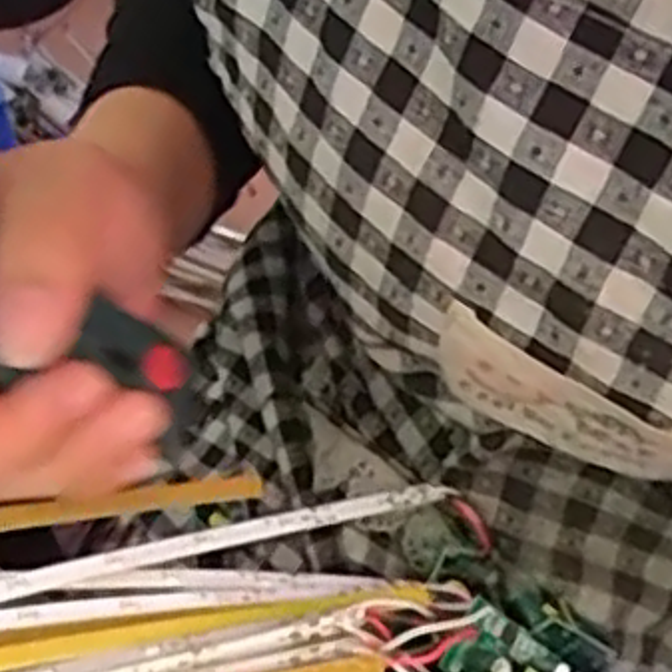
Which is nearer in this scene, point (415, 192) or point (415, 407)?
point (415, 192)

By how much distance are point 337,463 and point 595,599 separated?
3.55 inches

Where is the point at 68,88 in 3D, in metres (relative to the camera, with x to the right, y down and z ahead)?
(-0.359, -0.333, 1.518)

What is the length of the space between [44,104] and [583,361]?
1349 mm

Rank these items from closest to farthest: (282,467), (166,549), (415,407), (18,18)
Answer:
1. (166,549)
2. (415,407)
3. (282,467)
4. (18,18)

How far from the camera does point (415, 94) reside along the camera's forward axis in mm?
252

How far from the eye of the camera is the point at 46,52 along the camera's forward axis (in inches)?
65.55

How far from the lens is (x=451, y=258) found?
10.13 inches

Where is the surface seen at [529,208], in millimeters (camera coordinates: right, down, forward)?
(40, -27, 241)

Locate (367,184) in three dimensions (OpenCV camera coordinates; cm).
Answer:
(0.7, -3.4, 26.2)

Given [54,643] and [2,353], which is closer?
[2,353]

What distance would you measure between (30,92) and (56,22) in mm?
326

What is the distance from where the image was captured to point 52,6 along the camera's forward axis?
178.2 centimetres

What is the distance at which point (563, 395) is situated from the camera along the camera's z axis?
257 millimetres

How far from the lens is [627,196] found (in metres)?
0.23

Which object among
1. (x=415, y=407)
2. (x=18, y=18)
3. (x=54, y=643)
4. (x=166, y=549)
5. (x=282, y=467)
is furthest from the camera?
(x=18, y=18)

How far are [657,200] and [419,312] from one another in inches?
2.52

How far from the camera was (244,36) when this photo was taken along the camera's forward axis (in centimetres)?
27.9

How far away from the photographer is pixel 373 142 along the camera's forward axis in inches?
10.16

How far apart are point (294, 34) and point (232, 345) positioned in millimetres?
211

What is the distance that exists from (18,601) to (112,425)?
54 millimetres

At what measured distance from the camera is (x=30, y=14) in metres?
1.76

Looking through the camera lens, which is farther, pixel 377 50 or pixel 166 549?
pixel 166 549
